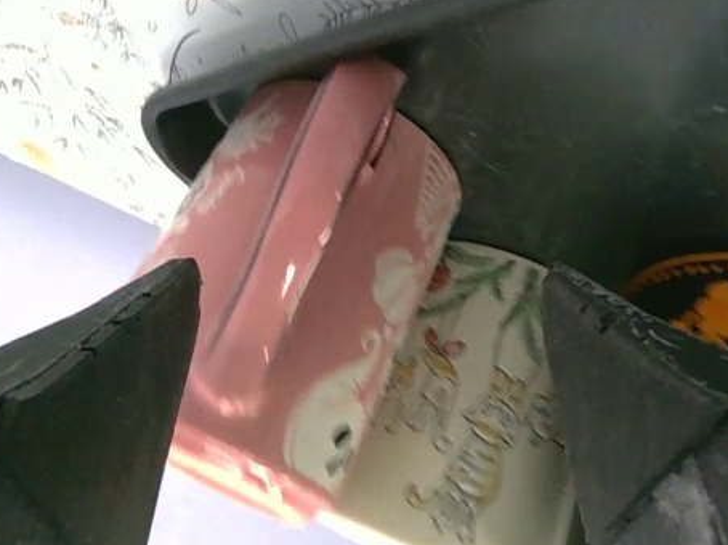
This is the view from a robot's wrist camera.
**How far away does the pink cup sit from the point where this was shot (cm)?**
about 17.3 centimeters

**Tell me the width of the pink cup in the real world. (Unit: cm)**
about 7.7 centimeters

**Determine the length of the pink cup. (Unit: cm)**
about 12.0 centimeters

